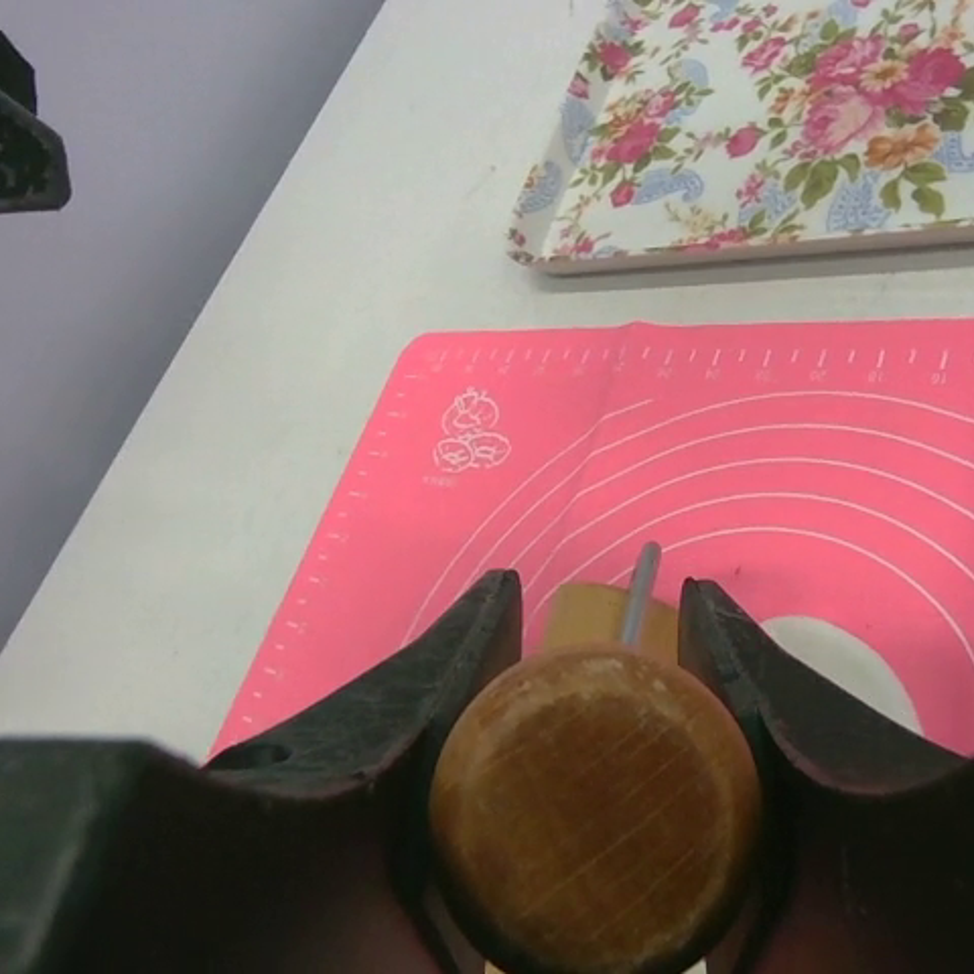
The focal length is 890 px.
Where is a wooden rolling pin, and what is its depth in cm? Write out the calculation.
Pixel: (597, 792)
Opposite edges: (441, 862), (736, 725)
Apparent size = sqrt((736 - 441)**2 + (862 - 725)**2) = 325 px
Real size ~ 2.8 cm
Distance = focal length * real size / apparent size = 890 * 2.8 / 325 = 7.7 cm
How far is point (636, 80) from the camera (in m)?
0.407
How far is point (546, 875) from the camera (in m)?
0.074
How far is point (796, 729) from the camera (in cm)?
8.1
